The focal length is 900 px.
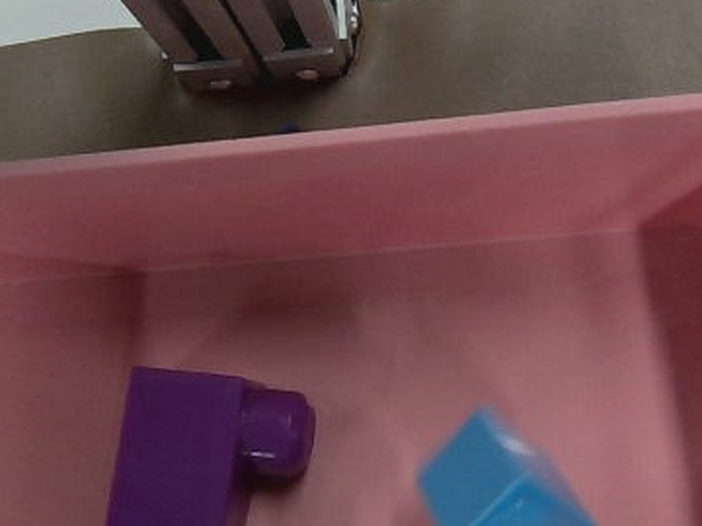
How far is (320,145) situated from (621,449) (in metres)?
0.15

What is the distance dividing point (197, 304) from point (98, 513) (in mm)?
79

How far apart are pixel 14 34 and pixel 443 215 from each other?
0.31 meters

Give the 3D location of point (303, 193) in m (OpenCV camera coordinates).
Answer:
(-0.014, -0.020, 0.266)

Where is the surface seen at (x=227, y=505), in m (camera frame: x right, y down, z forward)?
(-0.038, 0.074, 0.287)

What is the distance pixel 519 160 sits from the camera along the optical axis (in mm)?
247

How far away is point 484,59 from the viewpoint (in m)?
0.34

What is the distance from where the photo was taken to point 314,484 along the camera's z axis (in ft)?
1.04

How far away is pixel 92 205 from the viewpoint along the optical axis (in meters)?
0.27

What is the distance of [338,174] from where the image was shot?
0.25 m

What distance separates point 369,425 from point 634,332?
0.10 meters

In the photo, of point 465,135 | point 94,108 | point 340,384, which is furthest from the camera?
point 94,108

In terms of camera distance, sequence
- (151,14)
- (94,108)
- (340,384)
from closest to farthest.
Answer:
(151,14) < (340,384) < (94,108)

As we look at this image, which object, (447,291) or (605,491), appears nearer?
(605,491)

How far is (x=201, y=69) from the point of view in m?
0.33

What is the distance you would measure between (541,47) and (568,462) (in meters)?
0.15

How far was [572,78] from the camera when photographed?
329 mm

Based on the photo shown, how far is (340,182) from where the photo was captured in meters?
0.26

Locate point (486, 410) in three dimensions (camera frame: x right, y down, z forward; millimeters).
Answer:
(46, 50, 311)

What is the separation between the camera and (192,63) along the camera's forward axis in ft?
1.07

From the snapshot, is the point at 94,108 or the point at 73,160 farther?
the point at 94,108

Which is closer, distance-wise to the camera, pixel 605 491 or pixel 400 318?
pixel 605 491
